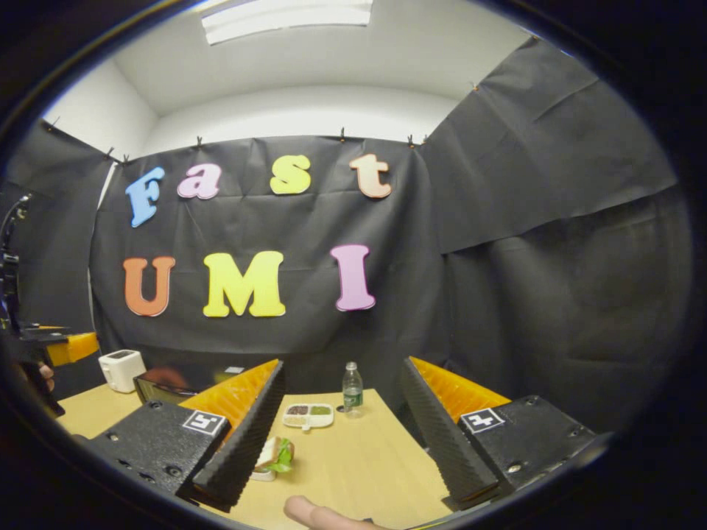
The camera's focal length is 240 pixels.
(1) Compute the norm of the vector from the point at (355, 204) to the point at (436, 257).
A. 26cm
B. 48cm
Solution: B
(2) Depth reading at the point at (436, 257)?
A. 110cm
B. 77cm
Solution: A
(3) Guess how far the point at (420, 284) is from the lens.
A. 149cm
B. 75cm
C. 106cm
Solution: C
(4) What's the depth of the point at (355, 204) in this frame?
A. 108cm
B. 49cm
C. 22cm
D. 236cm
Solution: A
